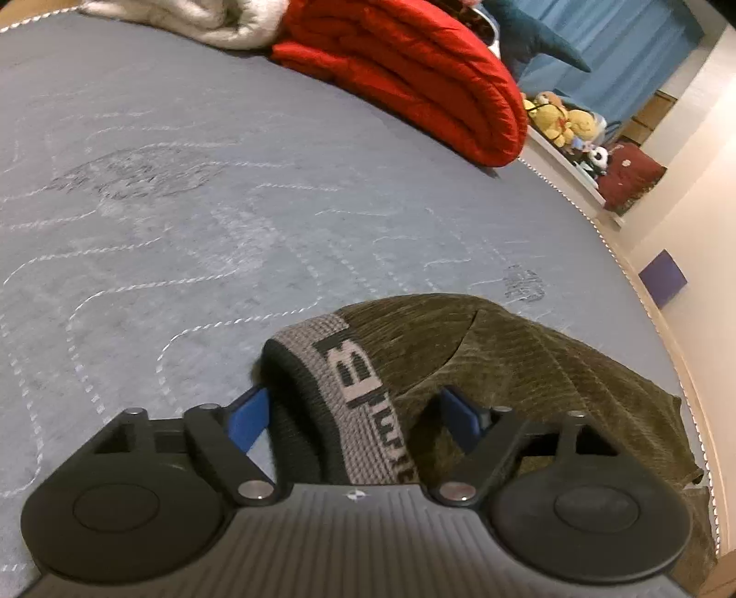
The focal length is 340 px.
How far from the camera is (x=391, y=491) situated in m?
0.061

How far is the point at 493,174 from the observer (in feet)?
2.473

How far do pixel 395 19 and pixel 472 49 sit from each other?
0.527ft

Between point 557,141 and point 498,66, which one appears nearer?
point 498,66

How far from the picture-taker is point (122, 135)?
0.728 ft

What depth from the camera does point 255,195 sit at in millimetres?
259

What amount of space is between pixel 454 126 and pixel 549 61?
62.15 inches

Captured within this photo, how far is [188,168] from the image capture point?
0.239m

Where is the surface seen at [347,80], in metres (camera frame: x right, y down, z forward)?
(-0.027, -0.473, 0.603)

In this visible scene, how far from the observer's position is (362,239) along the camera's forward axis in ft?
0.966

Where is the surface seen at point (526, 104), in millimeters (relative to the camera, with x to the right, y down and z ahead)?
(845, -1035, 1373)

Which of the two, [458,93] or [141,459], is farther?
[458,93]

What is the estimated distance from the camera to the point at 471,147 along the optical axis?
2.291ft

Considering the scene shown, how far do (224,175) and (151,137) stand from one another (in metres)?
0.088

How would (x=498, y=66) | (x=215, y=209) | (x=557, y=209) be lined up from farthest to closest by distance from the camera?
(x=557, y=209) > (x=498, y=66) > (x=215, y=209)

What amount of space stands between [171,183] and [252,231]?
0.077 meters

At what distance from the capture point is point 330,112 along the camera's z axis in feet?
1.573
